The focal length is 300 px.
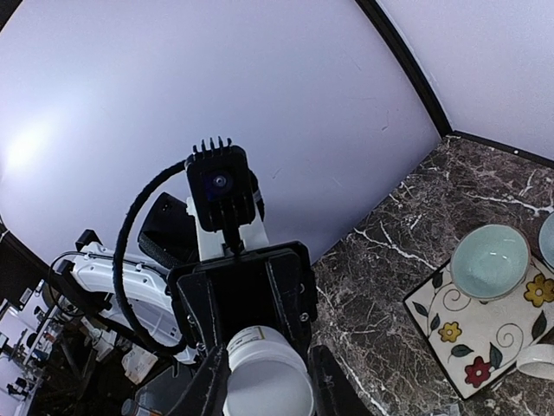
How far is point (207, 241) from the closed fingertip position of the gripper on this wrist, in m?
0.127

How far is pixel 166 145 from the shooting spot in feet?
1.923

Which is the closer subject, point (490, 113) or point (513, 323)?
point (513, 323)

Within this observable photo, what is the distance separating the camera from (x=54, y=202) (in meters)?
0.569

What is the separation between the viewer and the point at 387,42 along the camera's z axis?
587 mm

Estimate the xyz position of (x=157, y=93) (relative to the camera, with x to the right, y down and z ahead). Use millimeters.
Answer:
(-225, -234, 544)

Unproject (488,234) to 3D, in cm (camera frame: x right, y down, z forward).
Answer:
(32.1, 3.8, 35.0)

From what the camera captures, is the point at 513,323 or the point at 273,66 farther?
the point at 273,66

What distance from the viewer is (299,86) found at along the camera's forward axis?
59.6 centimetres

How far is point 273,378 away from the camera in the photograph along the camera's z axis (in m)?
0.079

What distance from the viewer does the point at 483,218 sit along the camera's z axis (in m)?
0.435

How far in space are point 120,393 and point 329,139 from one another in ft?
10.054

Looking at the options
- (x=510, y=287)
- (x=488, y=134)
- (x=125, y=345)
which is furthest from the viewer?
(x=125, y=345)

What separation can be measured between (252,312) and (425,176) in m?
0.586

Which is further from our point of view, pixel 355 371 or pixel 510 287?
pixel 355 371

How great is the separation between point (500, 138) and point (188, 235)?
66.0cm

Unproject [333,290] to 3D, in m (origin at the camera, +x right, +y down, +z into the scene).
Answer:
(0.136, 0.172, 0.595)

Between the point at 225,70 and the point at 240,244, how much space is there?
1.547 feet

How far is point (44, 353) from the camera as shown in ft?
7.788

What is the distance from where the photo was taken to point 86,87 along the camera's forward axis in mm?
504

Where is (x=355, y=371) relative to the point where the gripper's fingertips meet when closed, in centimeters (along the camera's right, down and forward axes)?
(14.3, 21.8, 33.4)

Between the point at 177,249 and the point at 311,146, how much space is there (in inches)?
18.13

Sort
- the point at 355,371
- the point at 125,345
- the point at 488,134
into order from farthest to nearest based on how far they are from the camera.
the point at 125,345
the point at 488,134
the point at 355,371

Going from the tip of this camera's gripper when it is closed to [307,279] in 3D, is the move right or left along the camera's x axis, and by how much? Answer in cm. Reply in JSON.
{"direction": "right", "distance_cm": 2.6}

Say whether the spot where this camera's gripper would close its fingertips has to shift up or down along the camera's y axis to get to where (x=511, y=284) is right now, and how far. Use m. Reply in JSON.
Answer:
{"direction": "down", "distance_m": 0.047}

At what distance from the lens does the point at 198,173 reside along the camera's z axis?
0.539 ft

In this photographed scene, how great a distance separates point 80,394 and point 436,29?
3226mm
